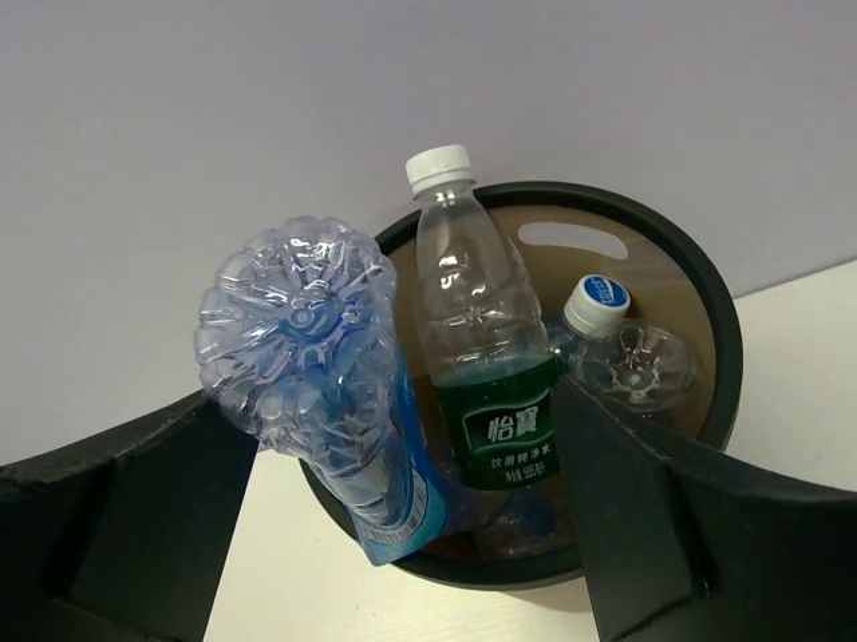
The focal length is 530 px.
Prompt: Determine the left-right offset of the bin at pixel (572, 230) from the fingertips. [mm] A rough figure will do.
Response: 80 mm to the right.

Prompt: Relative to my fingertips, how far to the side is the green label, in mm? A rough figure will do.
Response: 37 mm to the right.

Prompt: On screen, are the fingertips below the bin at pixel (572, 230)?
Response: Yes.

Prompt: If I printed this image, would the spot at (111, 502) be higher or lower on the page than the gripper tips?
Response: Lower.

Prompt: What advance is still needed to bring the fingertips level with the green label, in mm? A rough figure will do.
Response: 35 mm.

